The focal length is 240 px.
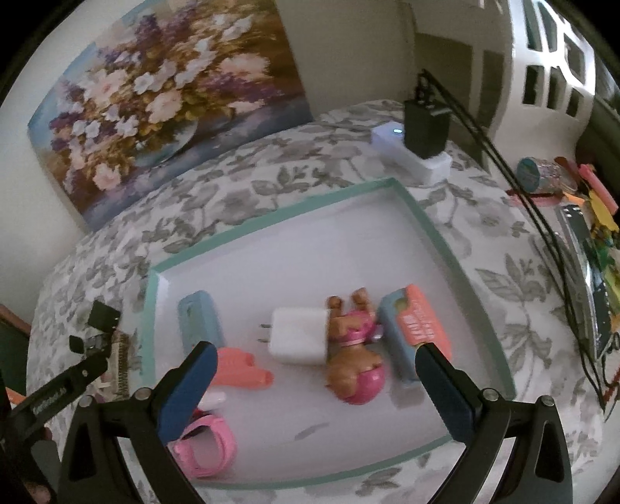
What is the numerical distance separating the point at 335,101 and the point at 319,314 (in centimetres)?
44.6

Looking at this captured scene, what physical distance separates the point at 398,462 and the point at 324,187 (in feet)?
0.921

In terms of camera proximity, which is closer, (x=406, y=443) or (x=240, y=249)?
(x=406, y=443)

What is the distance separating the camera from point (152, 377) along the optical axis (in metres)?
0.176

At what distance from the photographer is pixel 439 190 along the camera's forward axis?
0.240 meters

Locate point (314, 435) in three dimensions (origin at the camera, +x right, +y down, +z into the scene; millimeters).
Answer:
(0, 120, 148)

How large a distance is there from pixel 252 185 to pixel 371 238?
7.21 inches

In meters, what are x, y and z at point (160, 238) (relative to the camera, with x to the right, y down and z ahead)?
(-0.229, -0.052, 0.300)

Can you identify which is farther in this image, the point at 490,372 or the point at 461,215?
the point at 461,215

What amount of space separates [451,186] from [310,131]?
247 mm

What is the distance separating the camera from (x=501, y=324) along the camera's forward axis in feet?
0.510

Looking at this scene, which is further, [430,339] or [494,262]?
[494,262]

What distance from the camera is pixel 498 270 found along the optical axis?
0.179 metres

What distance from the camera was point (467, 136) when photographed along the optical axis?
298mm

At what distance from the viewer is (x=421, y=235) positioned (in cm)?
20.8

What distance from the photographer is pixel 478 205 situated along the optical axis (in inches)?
8.61

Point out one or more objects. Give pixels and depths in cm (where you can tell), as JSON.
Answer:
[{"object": "cluttered shelf", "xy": [581, 217]}, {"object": "toy dog", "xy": [353, 365], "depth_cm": 13.5}, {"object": "white power strip", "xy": [411, 155], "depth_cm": 23.9}, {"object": "blue case", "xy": [200, 318], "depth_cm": 19.7}, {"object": "pink watch band", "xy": [205, 442]}, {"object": "tray", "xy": [279, 211], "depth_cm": 22.5}]

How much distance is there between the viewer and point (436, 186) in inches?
9.58
